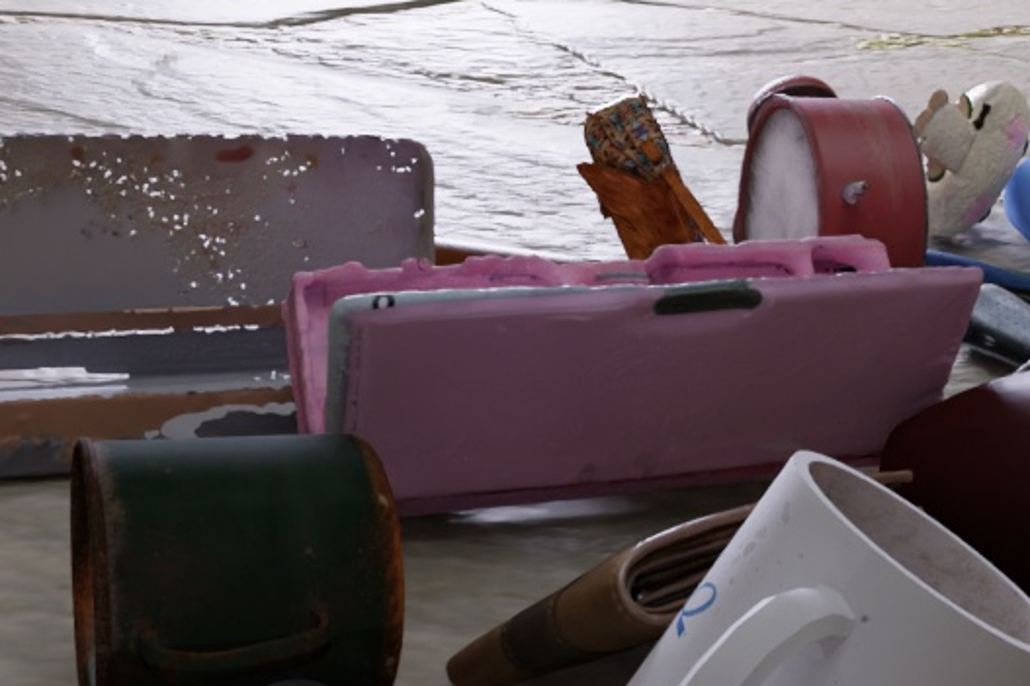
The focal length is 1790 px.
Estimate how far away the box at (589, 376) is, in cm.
62.3
